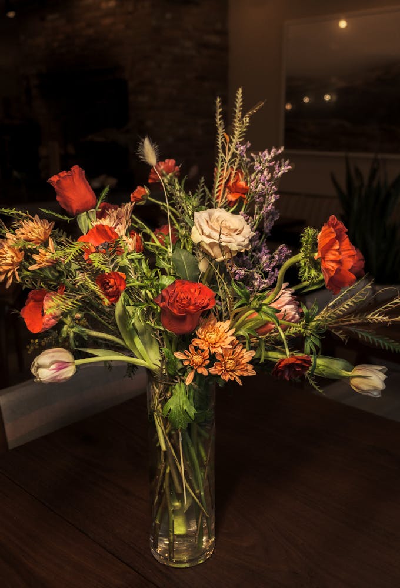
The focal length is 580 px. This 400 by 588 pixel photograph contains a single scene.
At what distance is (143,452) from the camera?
1074 millimetres

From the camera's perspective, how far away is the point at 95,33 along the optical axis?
5746 mm

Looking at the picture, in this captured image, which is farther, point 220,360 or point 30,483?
point 30,483

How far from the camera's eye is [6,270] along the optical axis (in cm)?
69

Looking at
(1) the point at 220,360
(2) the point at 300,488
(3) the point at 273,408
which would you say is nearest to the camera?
(1) the point at 220,360

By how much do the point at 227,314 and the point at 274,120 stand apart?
5.33 m

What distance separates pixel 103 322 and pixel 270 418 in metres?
0.58

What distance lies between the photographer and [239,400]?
1.28m

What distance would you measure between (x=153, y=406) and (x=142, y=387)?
0.68 metres

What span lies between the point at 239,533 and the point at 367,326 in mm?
1079

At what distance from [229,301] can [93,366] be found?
2.21 feet

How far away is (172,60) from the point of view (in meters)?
5.59

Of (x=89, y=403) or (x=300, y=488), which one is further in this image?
(x=89, y=403)

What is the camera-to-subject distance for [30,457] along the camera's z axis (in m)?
1.07

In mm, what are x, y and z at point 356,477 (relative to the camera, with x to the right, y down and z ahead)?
(273, 321, 1011)

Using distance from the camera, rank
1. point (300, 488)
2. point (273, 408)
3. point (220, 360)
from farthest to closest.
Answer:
point (273, 408) → point (300, 488) → point (220, 360)

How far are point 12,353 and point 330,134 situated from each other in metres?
3.53

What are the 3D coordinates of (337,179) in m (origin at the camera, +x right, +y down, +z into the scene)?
(1.25, -1.04, 5.25)

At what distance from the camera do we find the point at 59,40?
6133mm

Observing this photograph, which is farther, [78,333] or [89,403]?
[89,403]

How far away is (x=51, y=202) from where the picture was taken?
3488mm

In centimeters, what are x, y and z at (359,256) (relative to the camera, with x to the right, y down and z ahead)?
(20, -5, 74)

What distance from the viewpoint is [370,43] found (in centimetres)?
485
